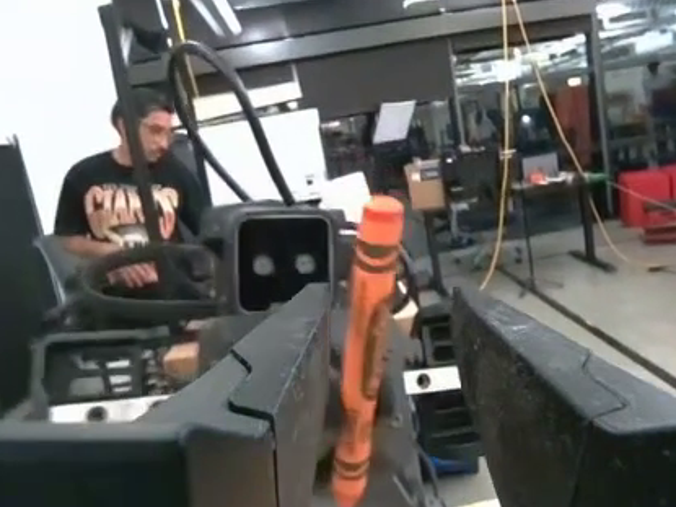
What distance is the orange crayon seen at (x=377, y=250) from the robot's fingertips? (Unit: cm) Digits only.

1.7

